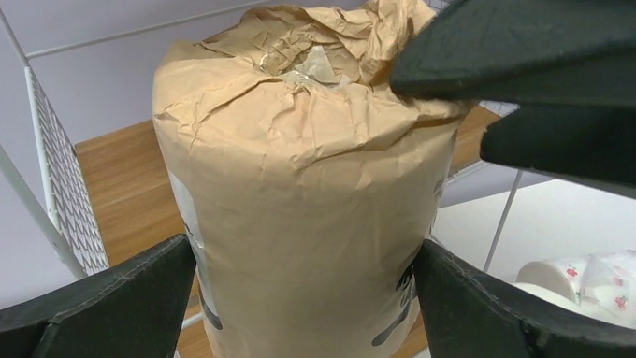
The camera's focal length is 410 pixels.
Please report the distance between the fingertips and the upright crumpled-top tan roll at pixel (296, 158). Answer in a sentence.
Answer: The separation between the fingertips and the upright crumpled-top tan roll at pixel (296, 158) measures 0.060 m.
